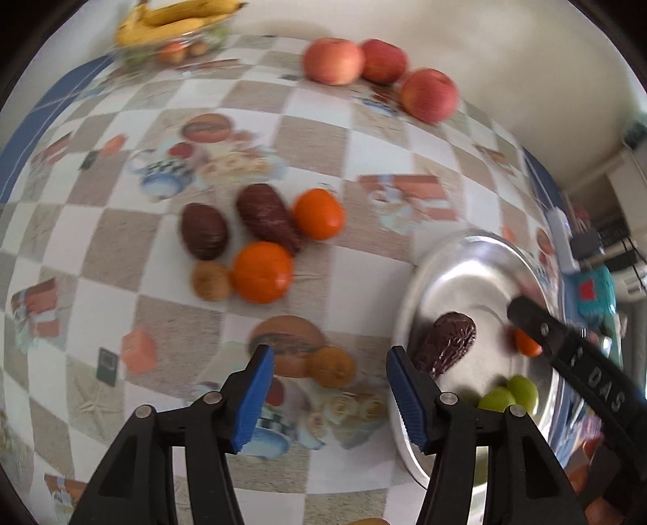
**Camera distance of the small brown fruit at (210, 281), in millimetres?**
124 millimetres.

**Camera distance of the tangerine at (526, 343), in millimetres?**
180 millimetres.

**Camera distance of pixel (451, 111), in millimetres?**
216 millimetres.

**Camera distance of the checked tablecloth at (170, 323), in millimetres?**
131 millimetres.

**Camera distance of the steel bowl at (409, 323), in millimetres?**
138 millimetres.

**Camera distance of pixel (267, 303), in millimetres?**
137 millimetres.

